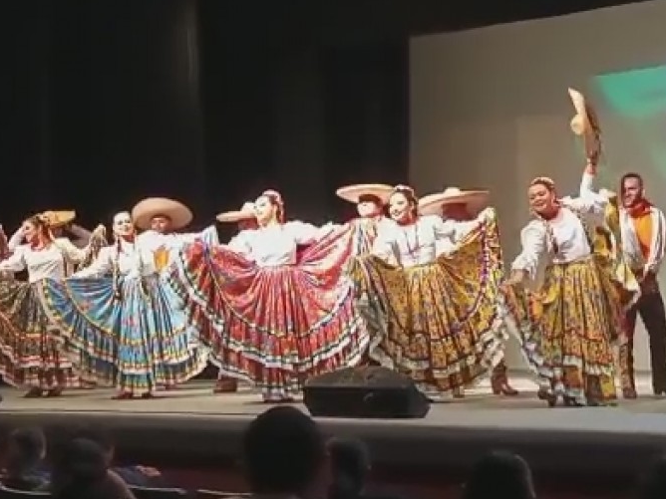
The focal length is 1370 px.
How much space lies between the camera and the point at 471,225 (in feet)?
22.3

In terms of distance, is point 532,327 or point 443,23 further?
point 443,23

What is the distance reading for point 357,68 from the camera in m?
10.2

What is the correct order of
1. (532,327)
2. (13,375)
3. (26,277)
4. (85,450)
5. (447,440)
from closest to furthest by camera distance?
1. (85,450)
2. (447,440)
3. (532,327)
4. (13,375)
5. (26,277)

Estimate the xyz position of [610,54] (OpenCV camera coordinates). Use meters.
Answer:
(1.91, -1.34, 9.40)

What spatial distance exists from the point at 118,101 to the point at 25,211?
45.0 inches

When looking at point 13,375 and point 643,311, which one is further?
point 13,375

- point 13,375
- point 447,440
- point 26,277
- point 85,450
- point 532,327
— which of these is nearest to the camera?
point 85,450

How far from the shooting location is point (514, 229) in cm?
1008

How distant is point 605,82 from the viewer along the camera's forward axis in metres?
9.46

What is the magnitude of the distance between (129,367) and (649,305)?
2.91 m

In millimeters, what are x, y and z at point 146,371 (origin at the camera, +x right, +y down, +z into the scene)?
(-1064, 692, 7767)

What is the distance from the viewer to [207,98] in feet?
33.5

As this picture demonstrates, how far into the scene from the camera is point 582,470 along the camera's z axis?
479 cm

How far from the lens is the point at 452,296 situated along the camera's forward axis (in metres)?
6.69

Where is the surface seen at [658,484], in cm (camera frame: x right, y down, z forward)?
(53, 38, 223)

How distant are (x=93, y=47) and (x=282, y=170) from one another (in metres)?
1.85

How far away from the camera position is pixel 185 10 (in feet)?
32.8

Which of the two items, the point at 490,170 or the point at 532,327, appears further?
the point at 490,170

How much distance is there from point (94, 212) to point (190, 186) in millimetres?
1055

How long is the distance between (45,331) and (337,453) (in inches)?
196

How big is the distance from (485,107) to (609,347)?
4.21m

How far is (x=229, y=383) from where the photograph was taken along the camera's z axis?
27.5 feet
